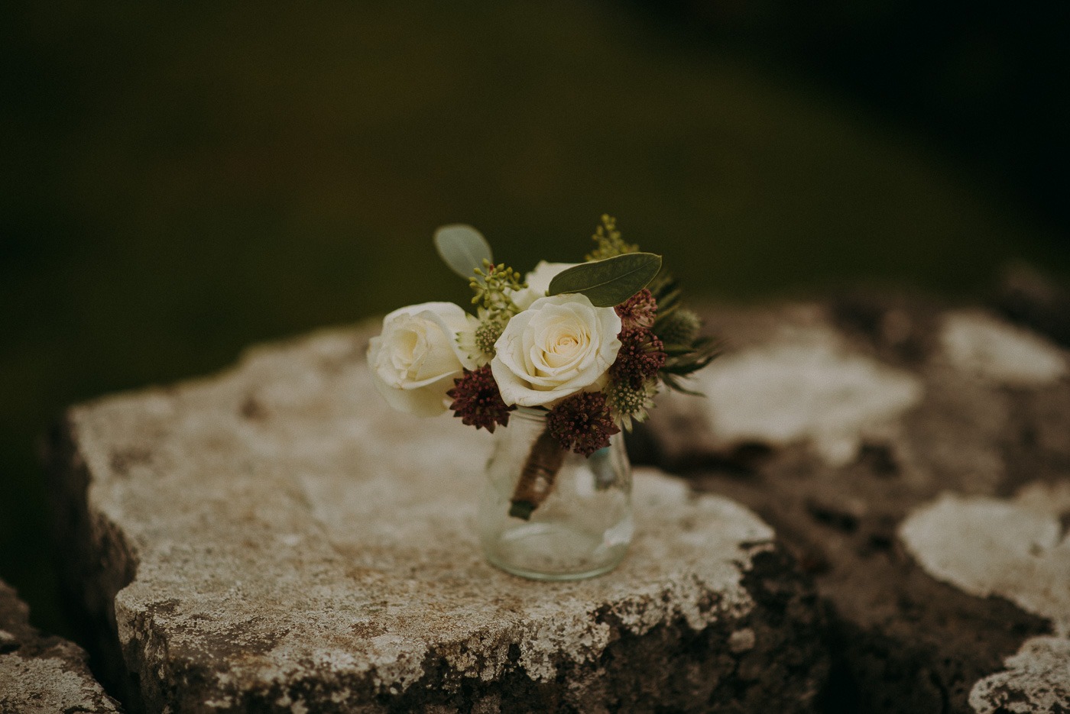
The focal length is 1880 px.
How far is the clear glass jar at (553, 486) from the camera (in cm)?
78.7
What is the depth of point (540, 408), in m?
0.739
